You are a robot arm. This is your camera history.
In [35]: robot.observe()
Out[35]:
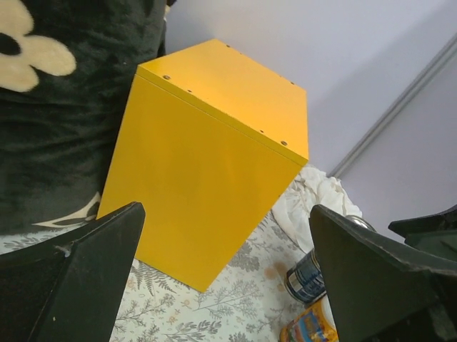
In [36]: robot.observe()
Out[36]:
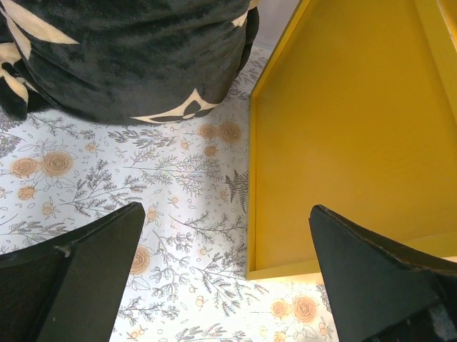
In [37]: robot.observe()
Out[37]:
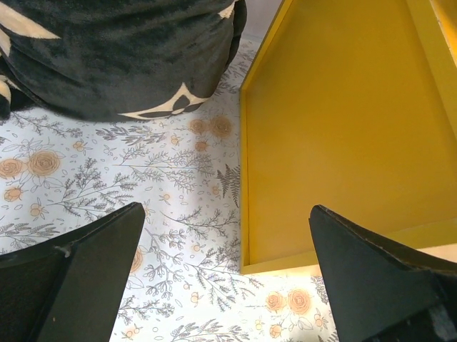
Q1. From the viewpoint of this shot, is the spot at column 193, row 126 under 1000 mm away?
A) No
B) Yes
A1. B) Yes

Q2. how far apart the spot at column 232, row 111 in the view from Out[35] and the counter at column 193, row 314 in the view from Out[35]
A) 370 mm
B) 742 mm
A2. A) 370 mm

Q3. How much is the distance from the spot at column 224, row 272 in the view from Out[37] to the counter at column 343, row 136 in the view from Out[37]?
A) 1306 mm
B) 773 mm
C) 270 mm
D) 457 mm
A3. C) 270 mm

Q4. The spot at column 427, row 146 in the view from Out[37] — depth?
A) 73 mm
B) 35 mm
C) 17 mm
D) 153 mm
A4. D) 153 mm

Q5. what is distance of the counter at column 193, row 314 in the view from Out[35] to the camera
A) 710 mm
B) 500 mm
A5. B) 500 mm

